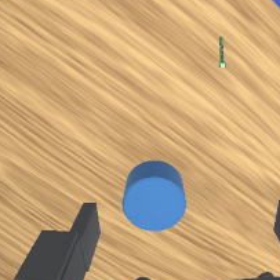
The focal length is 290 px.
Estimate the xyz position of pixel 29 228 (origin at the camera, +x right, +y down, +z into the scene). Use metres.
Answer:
(-0.103, 0.078, 0.249)

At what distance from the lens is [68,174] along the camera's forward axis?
22.8 centimetres

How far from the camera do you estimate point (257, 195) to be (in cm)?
22.5

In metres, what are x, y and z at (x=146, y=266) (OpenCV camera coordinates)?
(0.005, 0.118, 0.257)

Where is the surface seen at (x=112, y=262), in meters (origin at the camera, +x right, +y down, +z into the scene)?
(-0.028, 0.113, 0.257)

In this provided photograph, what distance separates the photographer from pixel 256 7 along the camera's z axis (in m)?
0.177

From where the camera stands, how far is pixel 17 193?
9.33 inches

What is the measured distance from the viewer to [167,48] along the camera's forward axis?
0.192 meters

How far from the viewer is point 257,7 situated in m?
0.177

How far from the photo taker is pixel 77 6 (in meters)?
0.185

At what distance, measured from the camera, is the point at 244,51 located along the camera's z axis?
0.188m

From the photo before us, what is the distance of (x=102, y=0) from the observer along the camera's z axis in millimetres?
183
